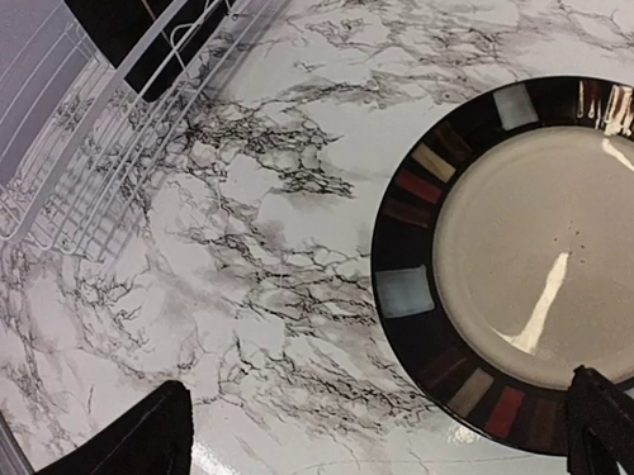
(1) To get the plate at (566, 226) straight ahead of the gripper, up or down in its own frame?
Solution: It's down.
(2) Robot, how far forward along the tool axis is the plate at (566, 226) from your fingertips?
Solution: Looks like 13.6 centimetres.
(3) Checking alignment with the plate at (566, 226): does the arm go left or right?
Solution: Right for the plate at (566, 226).
